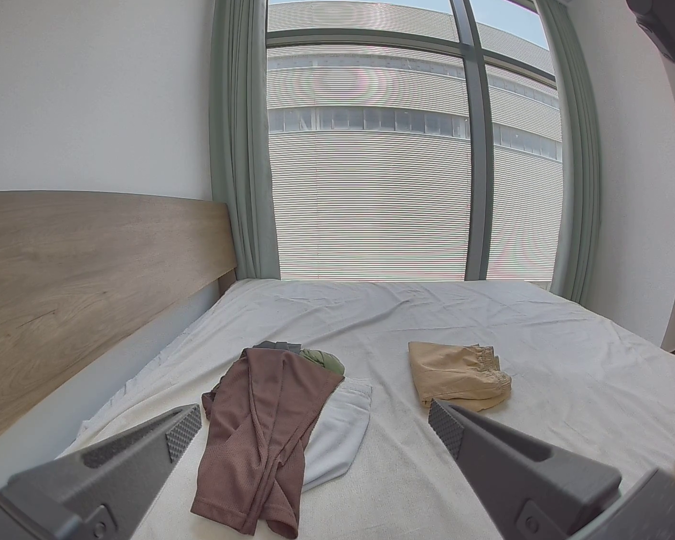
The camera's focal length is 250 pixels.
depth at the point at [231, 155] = 1.27 m
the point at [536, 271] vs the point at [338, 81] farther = the point at [536, 271]
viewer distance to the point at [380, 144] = 1.47 m
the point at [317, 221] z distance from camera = 1.53 m
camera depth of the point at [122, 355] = 0.49 m
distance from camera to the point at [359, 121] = 1.43 m
